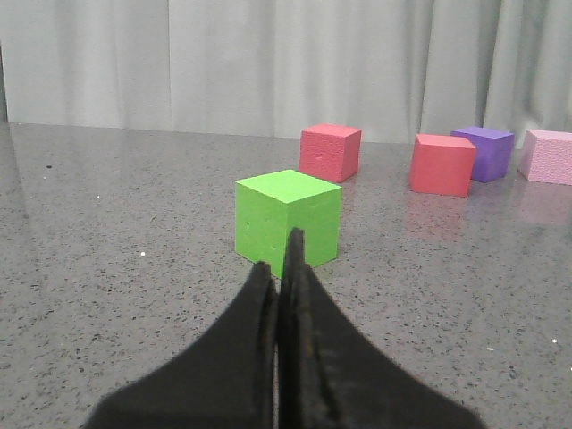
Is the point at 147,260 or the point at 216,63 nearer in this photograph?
the point at 147,260

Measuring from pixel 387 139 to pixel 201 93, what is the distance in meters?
0.341

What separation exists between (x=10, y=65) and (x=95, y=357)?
2.348 feet

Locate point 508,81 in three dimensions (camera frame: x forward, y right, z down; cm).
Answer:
(74.7, 37.6, -19.1)

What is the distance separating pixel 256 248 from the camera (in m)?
0.339

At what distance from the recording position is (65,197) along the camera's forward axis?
46.2 cm

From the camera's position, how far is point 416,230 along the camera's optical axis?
425 millimetres

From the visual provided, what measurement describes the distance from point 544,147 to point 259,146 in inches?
16.09

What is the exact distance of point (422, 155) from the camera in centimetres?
51.5

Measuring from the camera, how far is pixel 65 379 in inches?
8.80

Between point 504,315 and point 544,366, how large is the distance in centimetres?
5.0

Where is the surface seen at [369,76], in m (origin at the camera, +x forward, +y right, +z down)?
(0.750, 0.141, -0.202)

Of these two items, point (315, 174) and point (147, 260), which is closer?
point (147, 260)

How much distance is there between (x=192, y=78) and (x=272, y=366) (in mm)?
730

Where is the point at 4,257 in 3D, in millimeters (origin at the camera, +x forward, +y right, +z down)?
(337, -216, 48)

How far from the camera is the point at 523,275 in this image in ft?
1.142

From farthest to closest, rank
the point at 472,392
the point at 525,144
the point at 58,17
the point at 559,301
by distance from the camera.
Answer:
the point at 58,17
the point at 525,144
the point at 559,301
the point at 472,392

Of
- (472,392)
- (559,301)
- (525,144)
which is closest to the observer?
(472,392)

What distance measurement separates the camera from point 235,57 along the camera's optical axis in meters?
0.752

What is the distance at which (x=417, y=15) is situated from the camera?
2.393 feet

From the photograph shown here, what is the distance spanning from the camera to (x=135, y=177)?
53.5 centimetres

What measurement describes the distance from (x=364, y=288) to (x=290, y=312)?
23.3cm

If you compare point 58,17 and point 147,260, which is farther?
point 58,17
